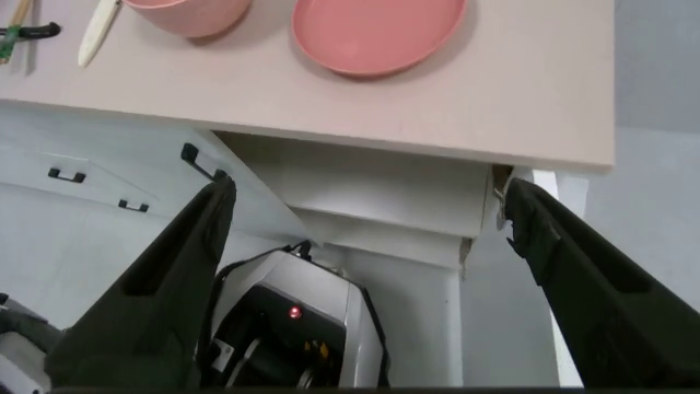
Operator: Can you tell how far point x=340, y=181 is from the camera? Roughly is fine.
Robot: 28 inches
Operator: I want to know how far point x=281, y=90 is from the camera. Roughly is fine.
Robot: 14 inches
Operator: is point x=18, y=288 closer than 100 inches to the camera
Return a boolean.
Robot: True
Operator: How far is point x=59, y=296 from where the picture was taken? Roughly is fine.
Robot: 50 inches
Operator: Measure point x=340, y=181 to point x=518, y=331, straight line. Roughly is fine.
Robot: 17 inches
